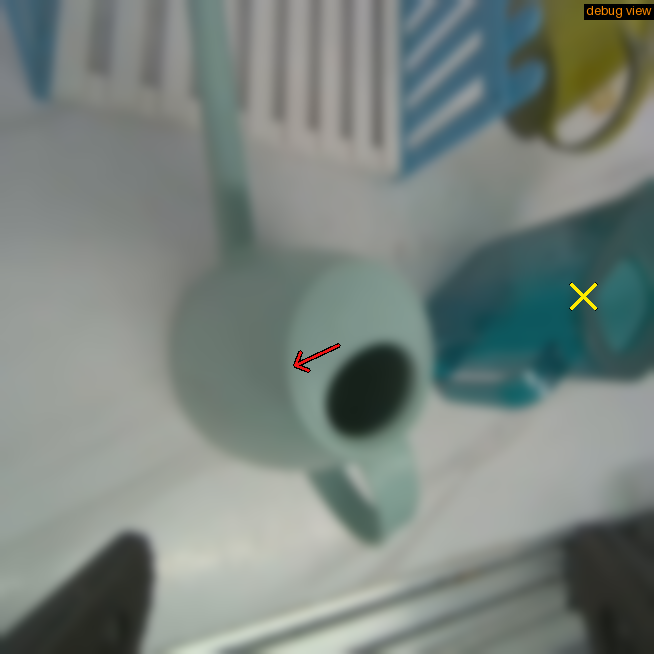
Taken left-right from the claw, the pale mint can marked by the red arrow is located 0.020 meters left.
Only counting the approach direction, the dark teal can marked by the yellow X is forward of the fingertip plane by 0.183 meters.
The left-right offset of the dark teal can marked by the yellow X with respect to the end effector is 0.151 meters right.
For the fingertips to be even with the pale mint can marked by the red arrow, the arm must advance 0.093 meters.
